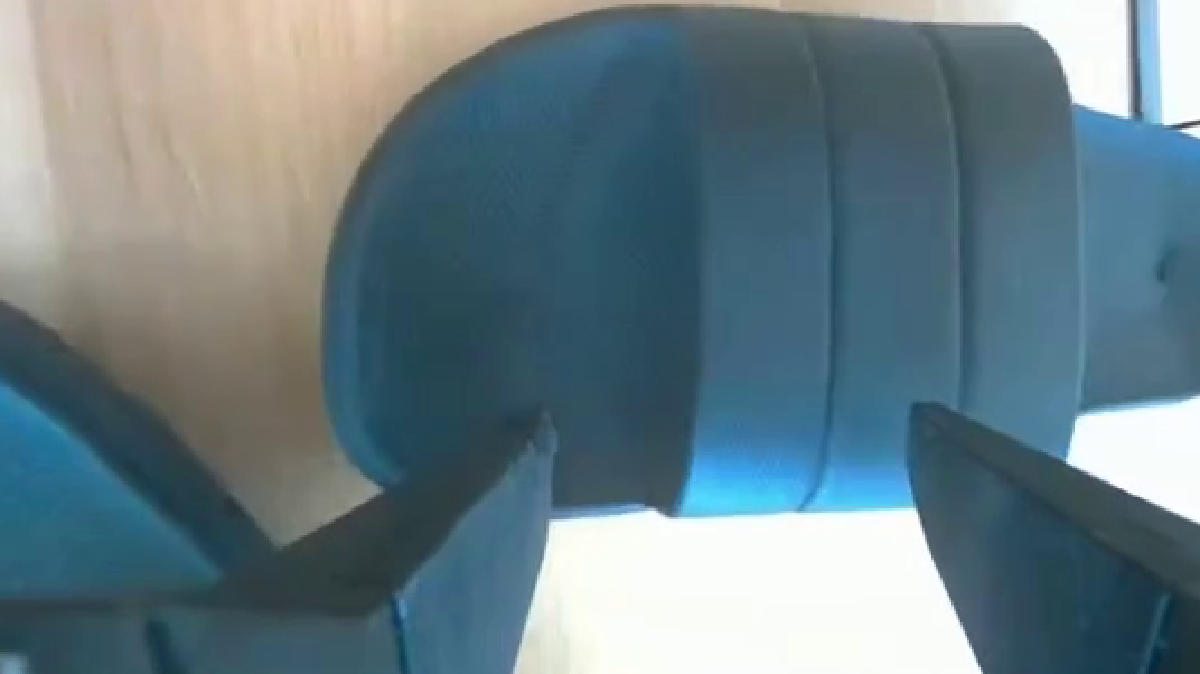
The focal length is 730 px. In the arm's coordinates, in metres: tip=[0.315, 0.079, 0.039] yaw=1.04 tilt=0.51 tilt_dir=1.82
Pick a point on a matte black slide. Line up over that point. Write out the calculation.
Matte black slide: at (726, 251)
Spot straight below the gripper: (733, 434)
Error right in the image ≈ -0.002 m
Error up in the image ≈ 0.029 m
Image right, in the arm's axes = (cos(yaw), sin(yaw)) = (cos(1.04), sin(1.04)) = (0.506, 0.862)
Image up, in the arm's axes = (-sin(yaw), cos(yaw)) = (-0.862, 0.506)
Move = error right × image right + error up × image up = -0.002 × (0.506, 0.862) + 0.029 × (-0.862, 0.506) = (-0.026, 0.013) m
New position = tip + move = (0.315, 0.079) + (-0.026, 0.013) = (0.289, 0.092) m
Length of the move = √((-0.026)² + 0.013²) = 0.029 m
Lined up to begin with (within 0.02 m)? 0.029 ≥ 0.02, so no
